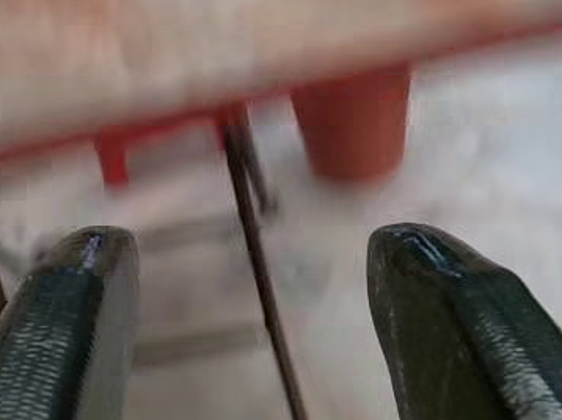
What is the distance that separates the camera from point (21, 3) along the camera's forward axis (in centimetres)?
37.5

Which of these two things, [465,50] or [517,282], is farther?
[465,50]

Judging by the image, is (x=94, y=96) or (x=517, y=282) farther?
(x=94, y=96)

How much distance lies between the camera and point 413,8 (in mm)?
287

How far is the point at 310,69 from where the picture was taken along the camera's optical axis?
0.924ft

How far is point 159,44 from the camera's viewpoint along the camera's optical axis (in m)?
0.303

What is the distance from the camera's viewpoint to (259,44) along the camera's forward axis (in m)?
0.287

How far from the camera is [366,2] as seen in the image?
0.299 metres

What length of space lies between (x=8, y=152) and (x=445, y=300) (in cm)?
25.9

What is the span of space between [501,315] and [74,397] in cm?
4.4

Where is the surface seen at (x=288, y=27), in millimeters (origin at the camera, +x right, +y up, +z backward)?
(3, 84, -294)

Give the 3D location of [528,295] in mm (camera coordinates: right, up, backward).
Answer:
(27, -9, -74)

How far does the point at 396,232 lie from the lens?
9.6 centimetres

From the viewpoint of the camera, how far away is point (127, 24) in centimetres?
32.6

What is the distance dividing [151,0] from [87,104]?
0.093 meters

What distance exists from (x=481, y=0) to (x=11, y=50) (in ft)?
0.763

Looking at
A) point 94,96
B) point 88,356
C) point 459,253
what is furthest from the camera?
point 94,96

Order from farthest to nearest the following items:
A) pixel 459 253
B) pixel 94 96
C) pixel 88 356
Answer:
pixel 94 96, pixel 459 253, pixel 88 356

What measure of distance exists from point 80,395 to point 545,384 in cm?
4.3

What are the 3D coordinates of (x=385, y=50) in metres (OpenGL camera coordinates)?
(0.044, 0.069, -0.281)

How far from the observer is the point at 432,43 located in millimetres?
282
